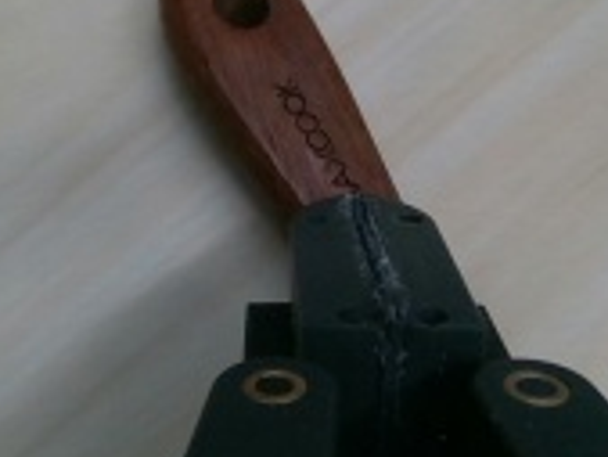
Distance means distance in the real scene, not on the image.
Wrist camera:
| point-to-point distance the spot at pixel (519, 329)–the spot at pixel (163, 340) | 2.2 inches. |
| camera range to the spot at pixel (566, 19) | 5.9 inches. |
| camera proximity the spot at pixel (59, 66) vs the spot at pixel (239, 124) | The spot at pixel (239, 124). |
